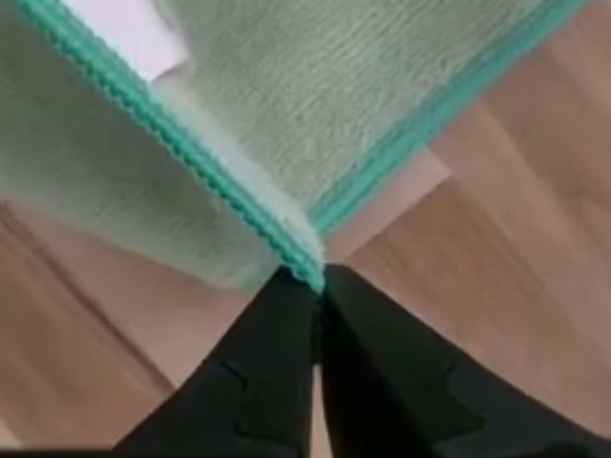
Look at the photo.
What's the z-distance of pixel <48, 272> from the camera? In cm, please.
It's 18.6 centimeters away.
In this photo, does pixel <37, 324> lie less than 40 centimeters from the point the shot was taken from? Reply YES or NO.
YES
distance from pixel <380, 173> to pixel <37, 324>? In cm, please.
Best guess: 9.7 centimeters.
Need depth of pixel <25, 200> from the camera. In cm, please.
Pixel <25, 200> sits about 18.1 centimeters away.
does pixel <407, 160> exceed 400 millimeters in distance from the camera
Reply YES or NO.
NO
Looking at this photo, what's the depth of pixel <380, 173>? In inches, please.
6.7 inches from the camera.
